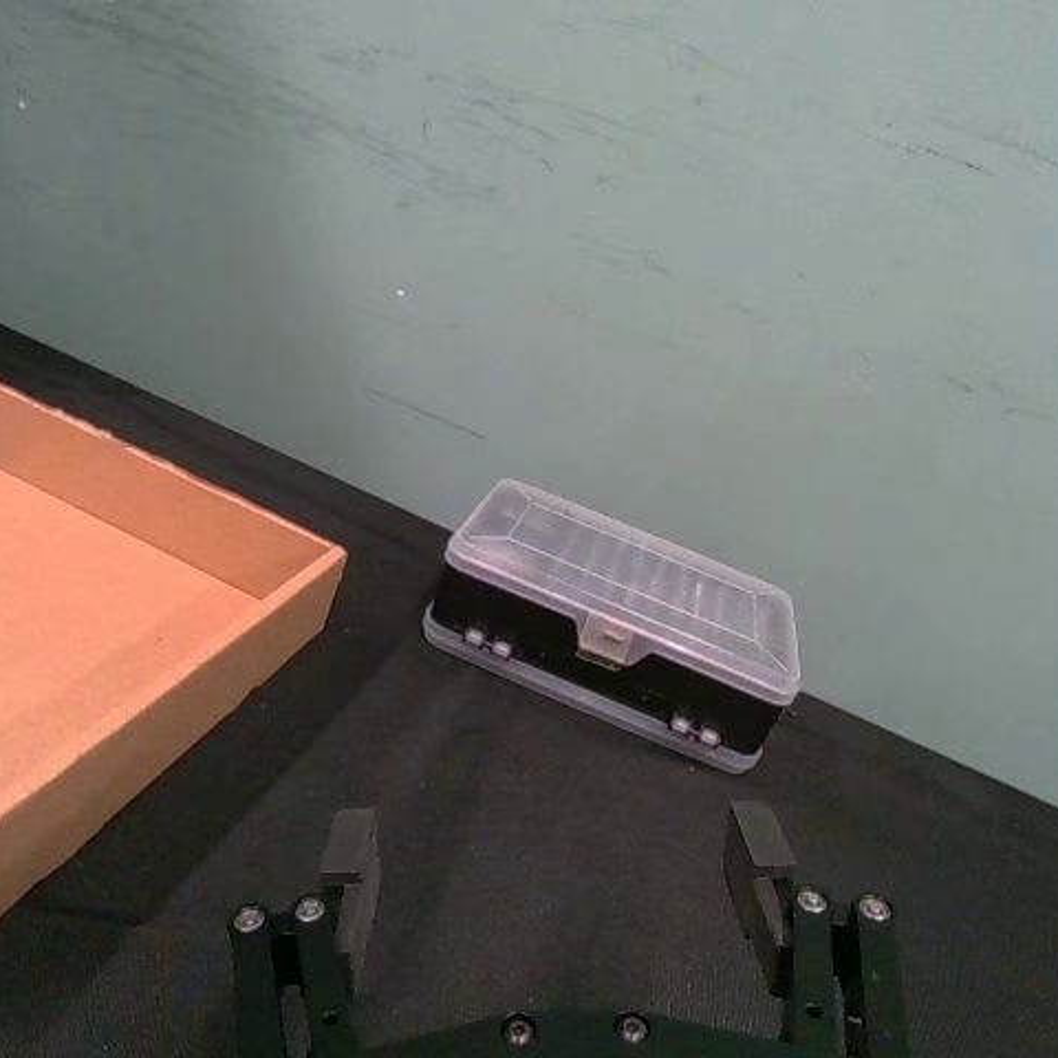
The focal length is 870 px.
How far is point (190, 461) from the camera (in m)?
0.450
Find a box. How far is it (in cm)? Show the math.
Location: (565, 600)
Edge pixels: (448, 551), (793, 697)
Apparent size = √((793 − 448)² + (697 − 551)²) = 375 px
Real size ≈ 15.0 cm
Distance = focal length × real size ÷ apparent size = 870 × 15.0 ÷ 375 = 34.8 cm
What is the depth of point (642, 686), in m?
0.359
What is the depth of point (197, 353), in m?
0.813
